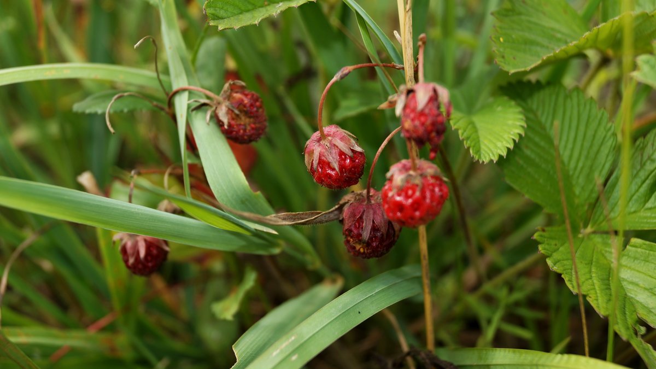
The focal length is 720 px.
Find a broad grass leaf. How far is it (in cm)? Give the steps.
Location: (518, 359)
Edge pixels: (435, 352), (623, 367)
Span in pixels = sqrt((623 - 435)^2 + (367 - 352)^2) = 189 px
Real span ≈ 3.8 cm
Depth = focal length * real span / span in pixels = 720 * 3.8 / 189 = 14.5 cm
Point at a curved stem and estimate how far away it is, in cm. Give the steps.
Location: (569, 237)
Edge pixels: (554, 123), (589, 355)
Span in pixels = sqrt((589 - 554)^2 + (355 - 123)^2) = 235 px
Real span ≈ 4.8 cm
Depth = focal length * real span / span in pixels = 720 * 4.8 / 235 = 14.7 cm
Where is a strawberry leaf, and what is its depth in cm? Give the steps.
Location: (573, 147)
Edge pixels: (551, 86), (576, 222)
Span in pixels = sqrt((576 - 551)^2 + (222 - 86)^2) = 138 px
Real span ≈ 3.2 cm
Depth = focal length * real span / span in pixels = 720 * 3.2 / 138 = 16.7 cm
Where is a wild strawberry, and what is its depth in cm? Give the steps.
Location: (424, 114)
Edge pixels: (422, 82), (431, 159)
Span in pixels = sqrt((431 - 422)^2 + (159 - 82)^2) = 78 px
Real span ≈ 1.4 cm
Depth = focal length * real span / span in pixels = 720 * 1.4 / 78 = 12.9 cm
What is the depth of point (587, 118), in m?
0.17
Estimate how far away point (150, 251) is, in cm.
16.4
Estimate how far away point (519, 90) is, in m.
0.18
